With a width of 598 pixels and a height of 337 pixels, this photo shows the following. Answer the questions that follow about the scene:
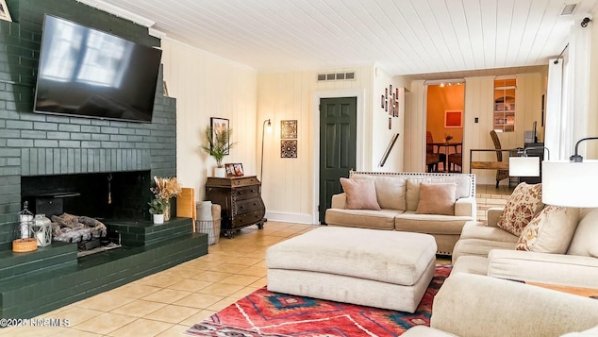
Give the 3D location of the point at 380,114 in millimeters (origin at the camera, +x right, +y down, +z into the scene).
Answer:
(1373, -904, 7312)

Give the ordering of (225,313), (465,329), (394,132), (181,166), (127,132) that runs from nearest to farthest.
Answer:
(465,329), (225,313), (127,132), (181,166), (394,132)

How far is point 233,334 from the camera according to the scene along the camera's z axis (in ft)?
9.16

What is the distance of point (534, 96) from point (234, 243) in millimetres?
6919

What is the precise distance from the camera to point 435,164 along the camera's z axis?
1088cm

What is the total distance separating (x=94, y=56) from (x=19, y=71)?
1.97 feet

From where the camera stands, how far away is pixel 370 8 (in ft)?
13.6

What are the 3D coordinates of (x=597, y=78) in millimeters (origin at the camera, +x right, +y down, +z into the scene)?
(2714, -814, 3946)

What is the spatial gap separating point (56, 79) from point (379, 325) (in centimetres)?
311

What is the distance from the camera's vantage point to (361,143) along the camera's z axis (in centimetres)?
683

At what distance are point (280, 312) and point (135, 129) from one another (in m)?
2.47

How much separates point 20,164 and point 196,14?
2.12 meters

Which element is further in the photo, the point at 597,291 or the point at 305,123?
the point at 305,123

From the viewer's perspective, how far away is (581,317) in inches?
60.9

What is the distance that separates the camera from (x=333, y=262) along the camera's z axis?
130 inches

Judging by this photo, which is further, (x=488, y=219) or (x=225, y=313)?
(x=488, y=219)

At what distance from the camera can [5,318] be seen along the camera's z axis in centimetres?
291

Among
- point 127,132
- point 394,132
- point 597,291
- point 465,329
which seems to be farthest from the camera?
point 394,132

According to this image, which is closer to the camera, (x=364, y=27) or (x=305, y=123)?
(x=364, y=27)

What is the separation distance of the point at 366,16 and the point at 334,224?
2.47m

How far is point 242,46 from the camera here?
5.70 m

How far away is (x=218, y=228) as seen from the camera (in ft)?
18.3

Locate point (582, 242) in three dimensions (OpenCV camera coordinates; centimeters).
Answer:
(167, 43, 255)
